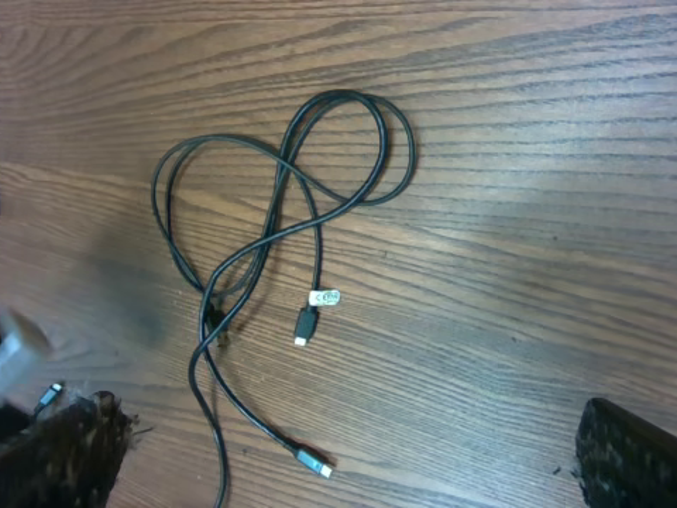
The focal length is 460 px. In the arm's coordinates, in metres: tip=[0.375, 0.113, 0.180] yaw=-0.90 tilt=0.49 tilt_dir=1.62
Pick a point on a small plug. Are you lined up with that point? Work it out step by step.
Small plug: at (308, 319)
Spot straight below the gripper: (487, 268)
Offset right in the image ≈ -0.119 m
Offset up in the image ≈ -0.045 m
Image right, in the arm's axes = (cos(yaw), sin(yaw)) = (cos(-0.90), sin(-0.90)) = (0.622, -0.783)
Image up, in the arm's axes = (-sin(yaw), cos(yaw)) = (0.783, 0.622)
Move = offset right * image right + offset up * image up = -0.119 * (0.622, -0.783) + (-0.045) * (0.783, 0.622) = (-0.109, 0.065) m
Goal = tip + move = (0.375, 0.113) + (-0.109, 0.065) = (0.266, 0.178) m
Distance to move = sqrt((-0.109)^2 + 0.065^2) = 0.127 m
Lined up (within 0.02 m)? 0.127 >= 0.02, so no
